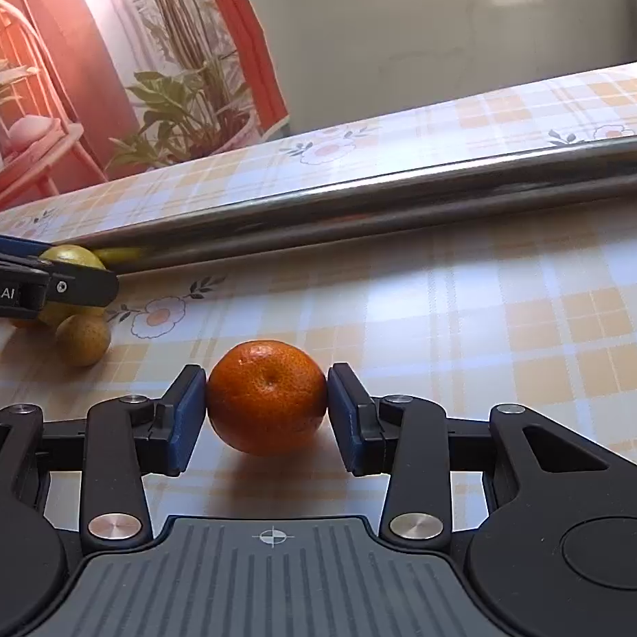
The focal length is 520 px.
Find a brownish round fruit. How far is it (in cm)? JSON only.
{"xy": [265, 391], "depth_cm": 13.5}
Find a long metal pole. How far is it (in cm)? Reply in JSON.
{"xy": [582, 177], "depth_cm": 19.6}
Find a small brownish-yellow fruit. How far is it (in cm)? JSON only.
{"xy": [82, 338], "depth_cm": 23.4}
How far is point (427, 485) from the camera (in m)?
0.065
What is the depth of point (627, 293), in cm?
16.1
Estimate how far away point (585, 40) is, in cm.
105.8
